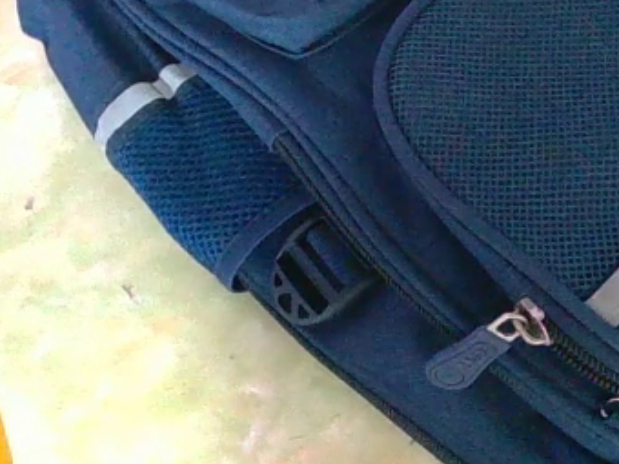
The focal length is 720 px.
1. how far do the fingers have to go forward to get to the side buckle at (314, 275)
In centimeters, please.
12.7
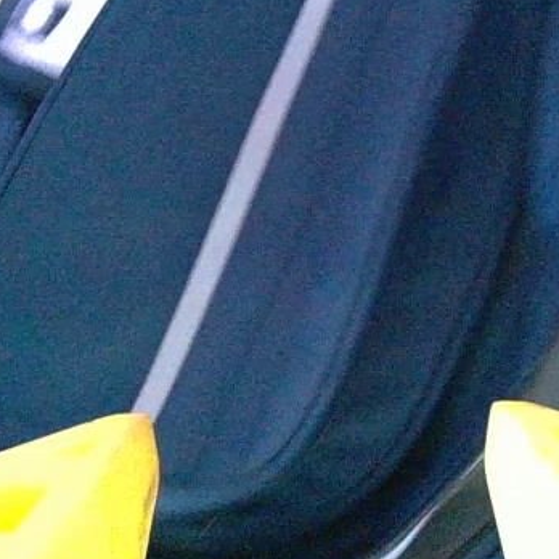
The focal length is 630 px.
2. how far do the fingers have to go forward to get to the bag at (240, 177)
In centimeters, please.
13.8
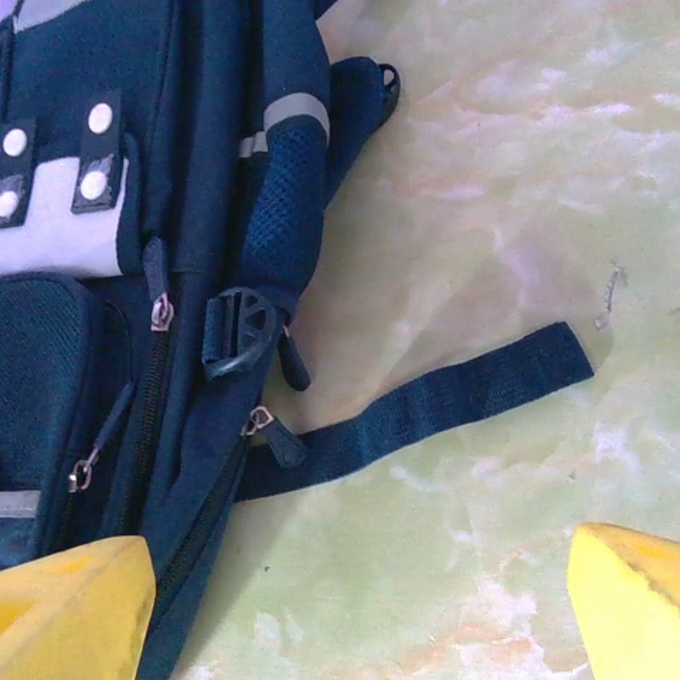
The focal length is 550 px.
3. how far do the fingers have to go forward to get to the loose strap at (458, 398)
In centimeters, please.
12.1
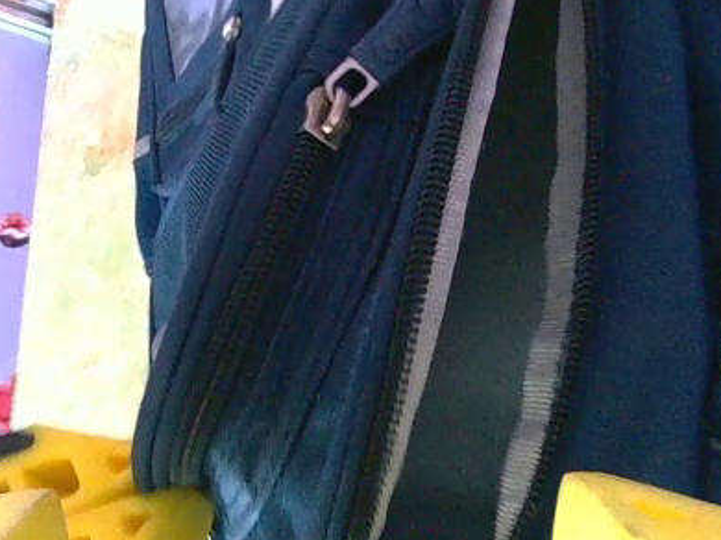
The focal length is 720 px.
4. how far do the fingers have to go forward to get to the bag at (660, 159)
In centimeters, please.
7.2
